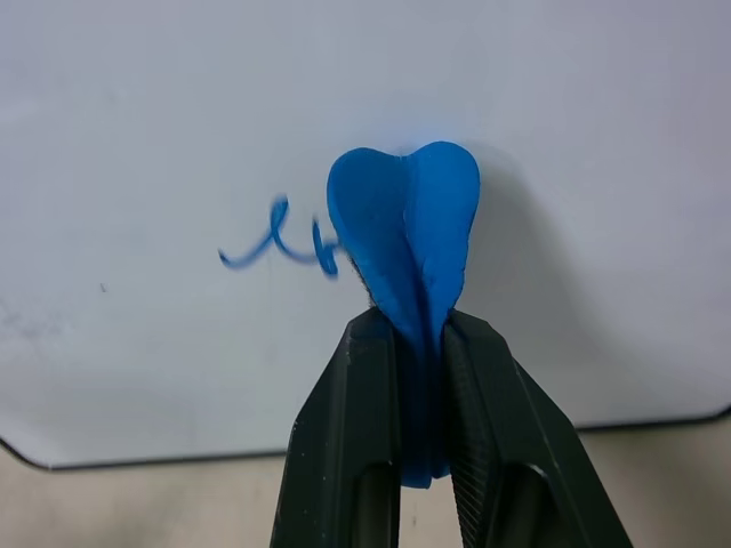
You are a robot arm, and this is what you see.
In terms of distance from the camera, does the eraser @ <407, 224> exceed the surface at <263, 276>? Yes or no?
No

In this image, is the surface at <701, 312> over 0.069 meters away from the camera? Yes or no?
Yes

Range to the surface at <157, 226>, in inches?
5.1 inches

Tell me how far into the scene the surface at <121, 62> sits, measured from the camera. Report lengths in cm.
10.3 centimeters

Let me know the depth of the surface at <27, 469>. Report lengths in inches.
8.5 inches

